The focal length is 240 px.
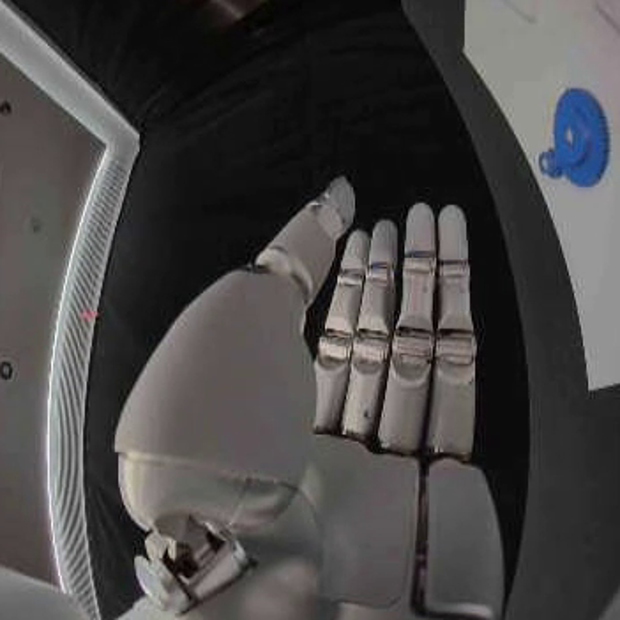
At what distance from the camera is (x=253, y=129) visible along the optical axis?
35.96 inches

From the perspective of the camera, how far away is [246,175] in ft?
2.883

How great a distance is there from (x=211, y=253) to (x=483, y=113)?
0.889 meters

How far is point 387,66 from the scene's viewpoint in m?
0.760

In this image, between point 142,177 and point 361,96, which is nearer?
point 361,96

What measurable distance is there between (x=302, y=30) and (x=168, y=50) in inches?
30.20

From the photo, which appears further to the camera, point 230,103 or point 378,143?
point 230,103

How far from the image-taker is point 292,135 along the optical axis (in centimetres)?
84.3

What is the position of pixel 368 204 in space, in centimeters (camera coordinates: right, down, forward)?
(18.4, -26.2, 70.9)

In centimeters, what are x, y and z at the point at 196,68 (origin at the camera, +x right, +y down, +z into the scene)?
(-63.5, -111.8, 100.8)

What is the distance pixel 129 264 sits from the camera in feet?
3.460

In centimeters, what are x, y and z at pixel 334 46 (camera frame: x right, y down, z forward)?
(13.7, -97.8, 85.8)

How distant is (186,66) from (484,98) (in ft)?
4.925

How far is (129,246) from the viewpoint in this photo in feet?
3.556

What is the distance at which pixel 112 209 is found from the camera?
1.170 metres

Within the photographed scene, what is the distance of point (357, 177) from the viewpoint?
2.406 feet

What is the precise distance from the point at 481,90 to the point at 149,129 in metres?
1.904

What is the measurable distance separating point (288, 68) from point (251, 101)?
22.6 centimetres

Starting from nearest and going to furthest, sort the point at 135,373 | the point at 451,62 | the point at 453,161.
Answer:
the point at 451,62
the point at 453,161
the point at 135,373

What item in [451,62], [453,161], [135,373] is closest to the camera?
[451,62]

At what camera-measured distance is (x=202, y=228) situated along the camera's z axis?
907mm

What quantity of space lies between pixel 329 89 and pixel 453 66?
0.670 metres

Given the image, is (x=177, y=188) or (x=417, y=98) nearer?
(x=417, y=98)
